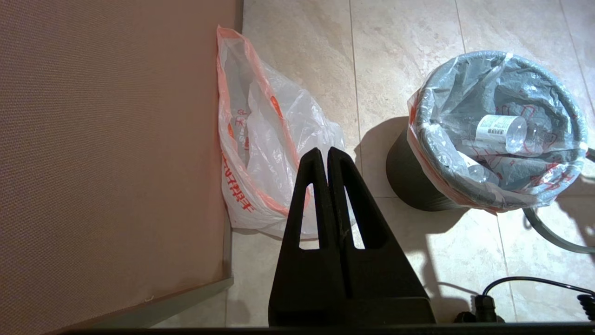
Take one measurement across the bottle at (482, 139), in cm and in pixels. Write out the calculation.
True span ≈ 6.9 cm
Edge pixels: (482, 154), (483, 115)
Span in pixels = √((483 − 482)² + (154 − 115)²) = 39 px
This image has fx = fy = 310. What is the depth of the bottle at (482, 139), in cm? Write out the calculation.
Depth = focal length × true span ÷ span in pixels = 310 × 6.9 ÷ 39 = 54.8 cm
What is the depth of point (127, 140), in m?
0.257
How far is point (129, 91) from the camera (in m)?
0.259
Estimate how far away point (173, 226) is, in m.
0.348
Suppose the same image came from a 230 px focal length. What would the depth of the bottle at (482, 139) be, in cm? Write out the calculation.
Depth = focal length × true span ÷ span in pixels = 230 × 6.9 ÷ 39 = 40.7 cm
